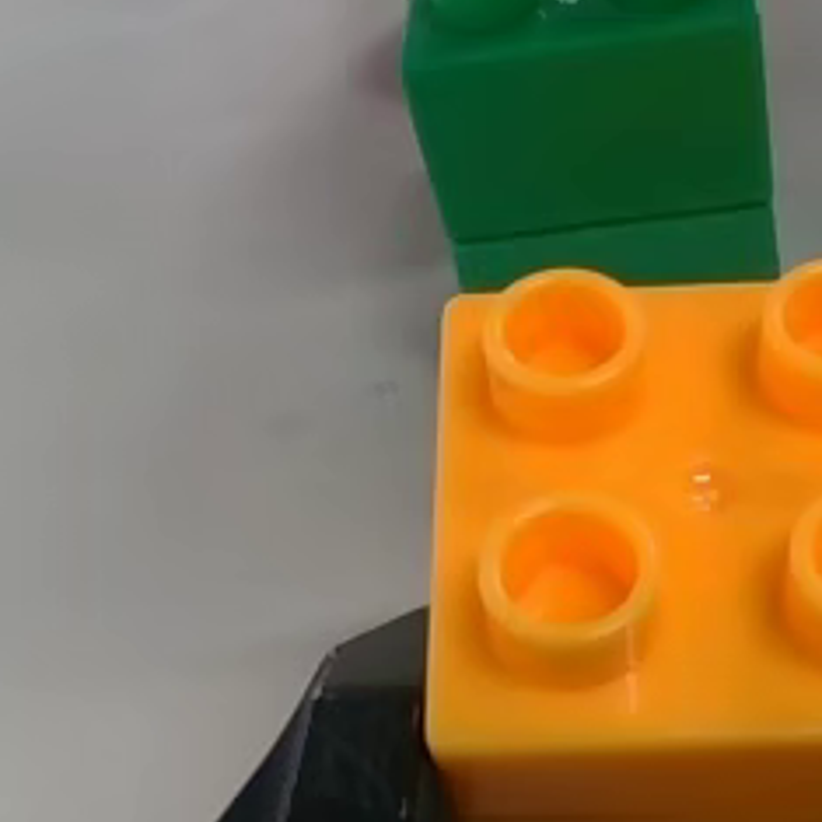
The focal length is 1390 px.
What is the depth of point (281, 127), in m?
0.170
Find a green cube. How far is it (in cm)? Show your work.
Location: (582, 64)
Endpoints: (404, 53), (758, 7)
Apparent size = sqrt((758 - 404)**2 + (53 - 7)**2) = 357 px
Real size ~ 2.8 cm
Distance from the camera = focal length * real size / apparent size = 1390 * 2.8 / 357 = 10.9 cm
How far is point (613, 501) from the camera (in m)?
0.073
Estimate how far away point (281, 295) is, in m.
0.148
